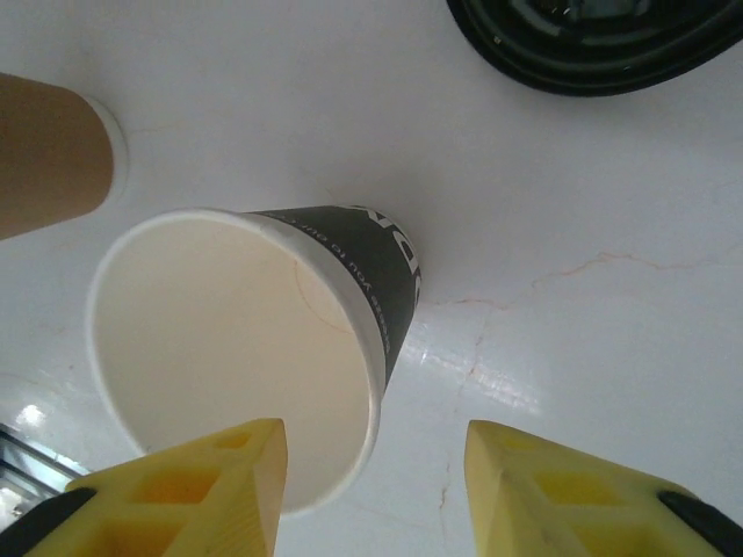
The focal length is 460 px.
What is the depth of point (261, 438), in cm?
8.1
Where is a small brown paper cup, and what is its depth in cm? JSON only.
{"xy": [47, 151], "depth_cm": 19.4}
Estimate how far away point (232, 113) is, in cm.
21.6
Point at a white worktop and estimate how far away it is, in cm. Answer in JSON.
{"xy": [581, 290], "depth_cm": 18.8}
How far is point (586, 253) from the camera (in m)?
0.184
